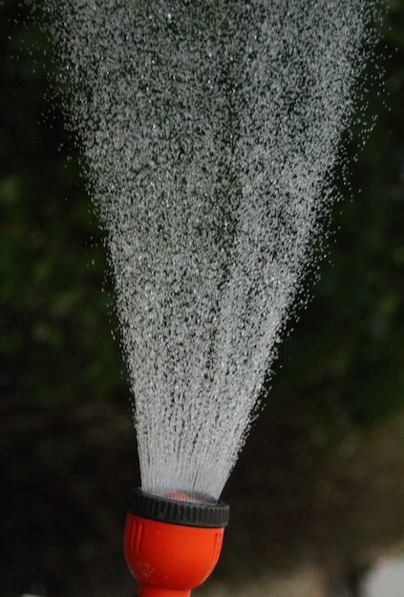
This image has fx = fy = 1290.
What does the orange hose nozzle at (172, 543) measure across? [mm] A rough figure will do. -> 56 mm
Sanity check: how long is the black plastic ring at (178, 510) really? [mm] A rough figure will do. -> 55 mm
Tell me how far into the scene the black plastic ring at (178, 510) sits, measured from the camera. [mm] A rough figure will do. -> 703 mm
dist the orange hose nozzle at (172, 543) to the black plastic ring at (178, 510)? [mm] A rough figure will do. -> 19 mm
